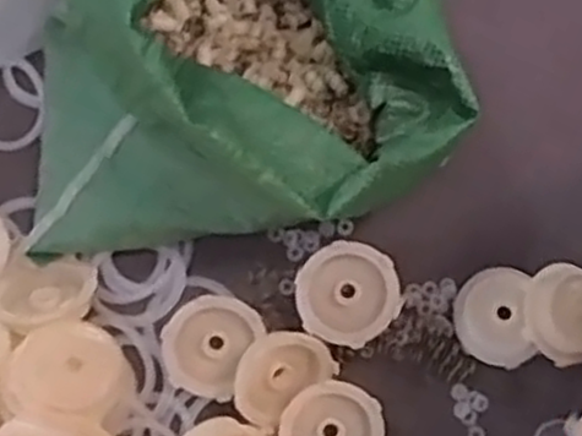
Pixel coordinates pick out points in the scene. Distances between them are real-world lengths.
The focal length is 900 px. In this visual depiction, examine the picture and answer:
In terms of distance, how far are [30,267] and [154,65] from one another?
181 millimetres

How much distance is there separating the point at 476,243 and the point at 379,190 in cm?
11.1

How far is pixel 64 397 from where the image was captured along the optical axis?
47.1cm

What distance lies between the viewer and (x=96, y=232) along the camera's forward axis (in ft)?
1.677

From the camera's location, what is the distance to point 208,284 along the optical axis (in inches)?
20.67

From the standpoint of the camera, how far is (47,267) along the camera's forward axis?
1.721 feet

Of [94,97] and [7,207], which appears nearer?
[94,97]

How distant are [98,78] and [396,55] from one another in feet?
0.501

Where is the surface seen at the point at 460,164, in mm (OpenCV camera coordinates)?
(96, -30, 505)

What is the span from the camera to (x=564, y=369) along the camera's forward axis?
47.9 cm

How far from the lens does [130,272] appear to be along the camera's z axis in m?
0.525

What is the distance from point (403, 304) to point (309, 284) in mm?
56

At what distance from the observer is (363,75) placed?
49.2cm

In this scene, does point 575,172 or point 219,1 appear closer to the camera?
point 575,172

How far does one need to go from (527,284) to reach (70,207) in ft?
0.822

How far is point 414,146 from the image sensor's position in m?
0.429

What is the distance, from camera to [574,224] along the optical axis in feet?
1.635

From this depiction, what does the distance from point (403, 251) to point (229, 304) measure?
0.100 meters

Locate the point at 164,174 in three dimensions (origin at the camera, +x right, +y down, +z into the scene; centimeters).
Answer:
(-6.4, -2.3, 48.7)

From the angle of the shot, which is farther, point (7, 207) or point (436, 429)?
point (7, 207)

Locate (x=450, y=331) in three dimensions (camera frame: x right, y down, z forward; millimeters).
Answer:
(89, 64, 502)
